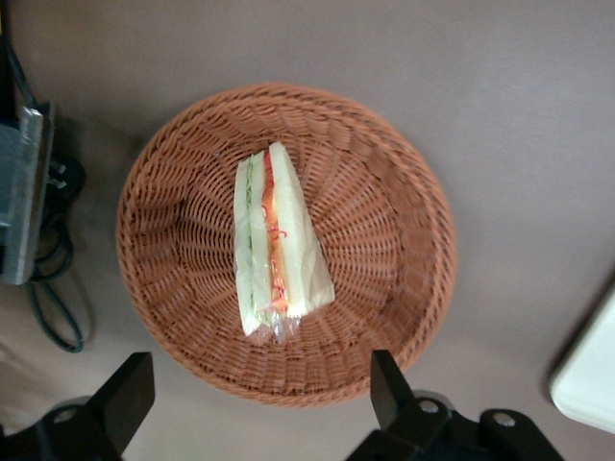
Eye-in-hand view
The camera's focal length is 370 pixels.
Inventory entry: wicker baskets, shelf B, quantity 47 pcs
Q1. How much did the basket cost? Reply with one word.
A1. Unknown

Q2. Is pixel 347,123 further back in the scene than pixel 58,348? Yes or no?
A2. no

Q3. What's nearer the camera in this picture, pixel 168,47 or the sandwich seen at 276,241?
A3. the sandwich seen at 276,241

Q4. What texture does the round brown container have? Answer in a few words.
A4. A woven, wicker-like texture

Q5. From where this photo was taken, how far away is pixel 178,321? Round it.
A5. 37 cm

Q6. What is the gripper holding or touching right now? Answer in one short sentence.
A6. The gripper isn't holding or touching anything.

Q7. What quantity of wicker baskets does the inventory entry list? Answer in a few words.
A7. 47 pcs

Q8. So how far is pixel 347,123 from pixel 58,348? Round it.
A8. 44 cm

